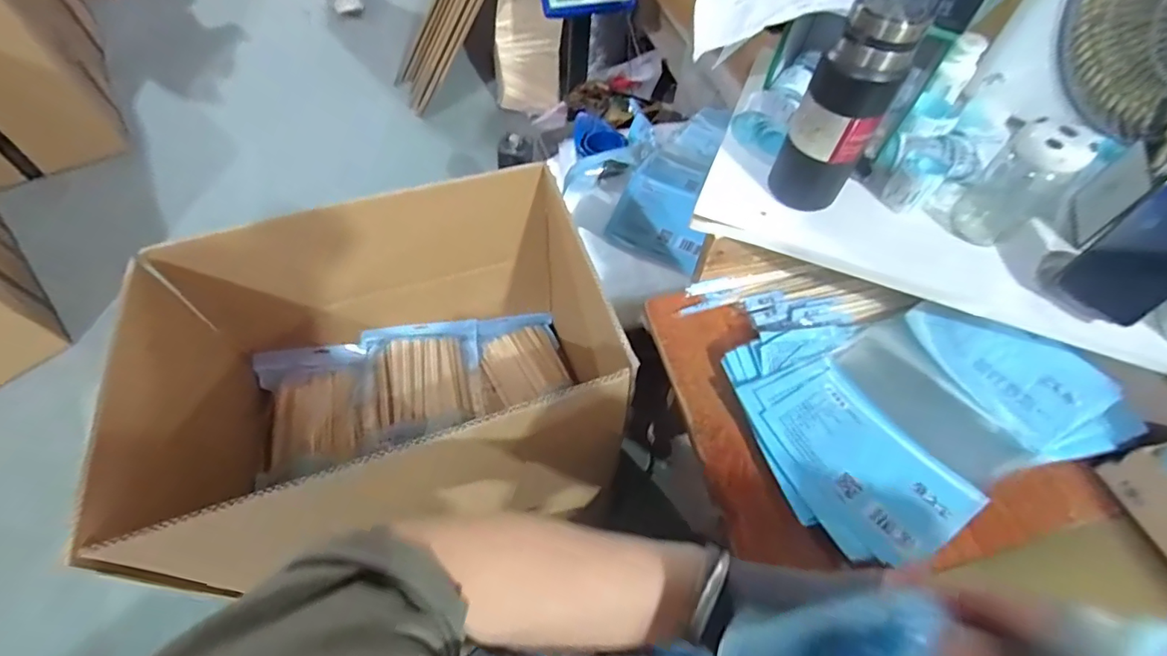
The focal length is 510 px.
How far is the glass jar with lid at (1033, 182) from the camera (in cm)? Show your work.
Endpoints: (1082, 126), (968, 242)
Real size ≈ 17.6 cm
Size in pixels = √((1082 - 968)² + (242 - 126)²) = 163 px
Depth = focal length · real size / size in pixels = 510 · 17.6 / 163 = 55.1 cm
